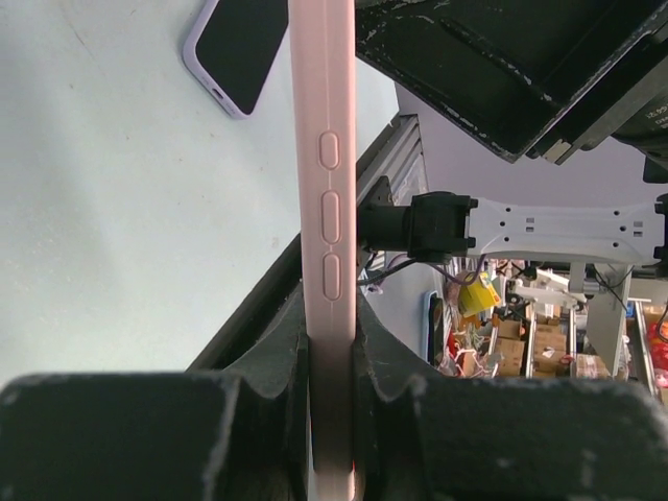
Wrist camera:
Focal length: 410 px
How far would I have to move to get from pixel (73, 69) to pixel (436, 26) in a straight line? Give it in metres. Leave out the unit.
0.208
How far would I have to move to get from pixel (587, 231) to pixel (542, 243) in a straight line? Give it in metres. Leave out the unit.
0.047
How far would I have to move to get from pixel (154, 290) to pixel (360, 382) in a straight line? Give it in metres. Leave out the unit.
0.247
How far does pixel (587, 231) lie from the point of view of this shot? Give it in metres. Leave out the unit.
0.440
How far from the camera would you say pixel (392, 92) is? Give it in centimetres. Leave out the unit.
67.2
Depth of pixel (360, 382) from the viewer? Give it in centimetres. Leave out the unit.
7.3
